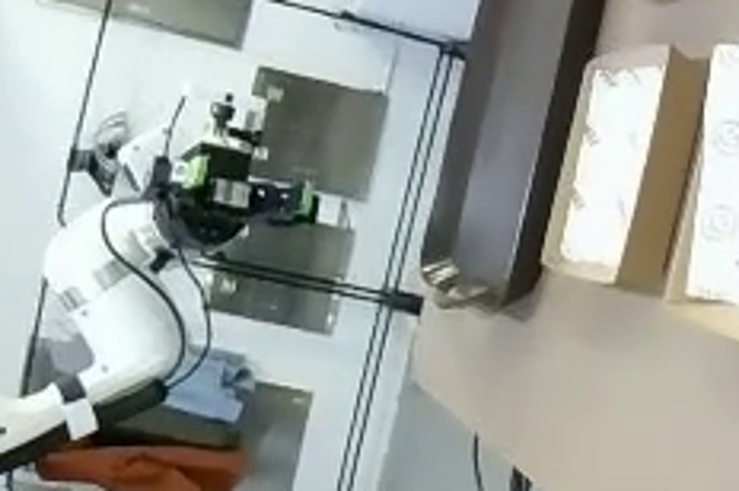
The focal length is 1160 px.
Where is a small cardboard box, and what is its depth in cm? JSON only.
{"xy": [622, 189], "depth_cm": 69.8}
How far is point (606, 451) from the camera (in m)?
0.68
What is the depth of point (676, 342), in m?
0.62
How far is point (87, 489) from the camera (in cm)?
410.4
